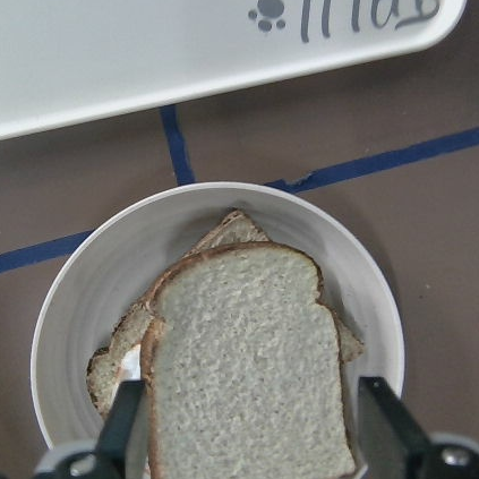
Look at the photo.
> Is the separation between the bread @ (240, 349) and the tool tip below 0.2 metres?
yes
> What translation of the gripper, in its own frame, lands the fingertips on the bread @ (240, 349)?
right: 0.002 metres, down: 0.021 metres, forward: 0.102 metres
